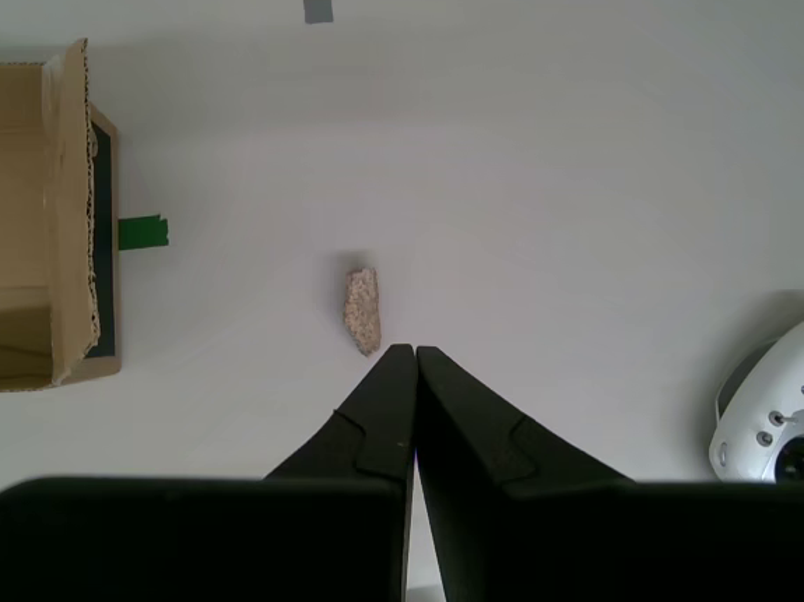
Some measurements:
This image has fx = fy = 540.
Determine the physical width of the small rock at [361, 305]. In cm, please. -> About 2.7 cm
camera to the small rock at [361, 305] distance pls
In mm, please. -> About 419 mm
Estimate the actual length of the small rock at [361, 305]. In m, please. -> About 0.066 m
